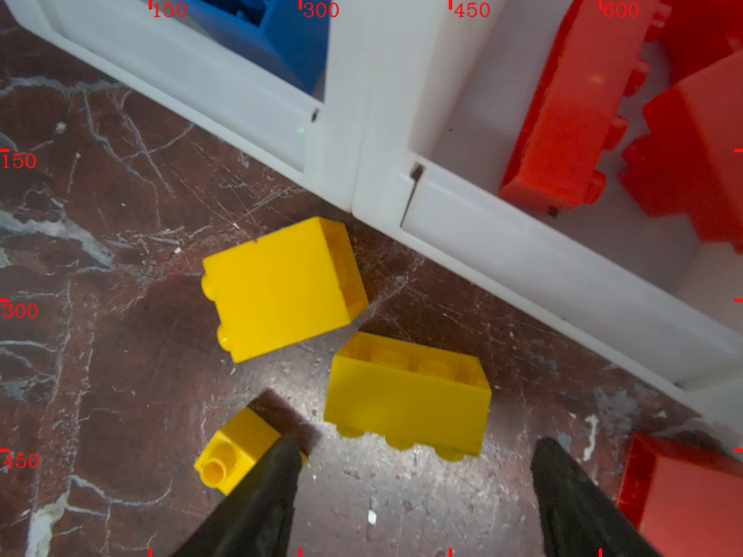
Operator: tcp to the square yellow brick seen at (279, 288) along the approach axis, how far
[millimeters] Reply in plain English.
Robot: Only counting the approach direction, the square yellow brick seen at (279, 288) is forward of the fingertip plane by 30 mm.
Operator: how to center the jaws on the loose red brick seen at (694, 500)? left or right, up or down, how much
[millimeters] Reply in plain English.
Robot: Lining the jaws up with the loose red brick seen at (694, 500) requires a translation of 95 mm right and 34 mm down.
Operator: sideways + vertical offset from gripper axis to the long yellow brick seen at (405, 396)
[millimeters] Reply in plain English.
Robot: In the wrist camera view, aligning the jaws with the long yellow brick seen at (405, 396) takes a move of 1 mm left and 3 mm up.
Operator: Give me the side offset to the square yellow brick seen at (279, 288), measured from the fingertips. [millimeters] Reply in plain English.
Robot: The off-center distance of the square yellow brick seen at (279, 288) from the gripper centerline is 38 mm left.
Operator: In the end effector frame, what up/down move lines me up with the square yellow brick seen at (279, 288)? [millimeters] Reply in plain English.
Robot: Looking through the wrist camera, the vertical separation between the gripper's forward line and the square yellow brick seen at (279, 288) is 29 mm up.
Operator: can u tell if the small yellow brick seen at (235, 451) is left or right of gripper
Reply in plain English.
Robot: For alignment with the small yellow brick seen at (235, 451), the direction of travel is left.
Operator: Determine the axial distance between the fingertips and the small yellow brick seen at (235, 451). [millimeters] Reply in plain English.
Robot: The axial distance from the jaws to the small yellow brick seen at (235, 451) is 19 mm.
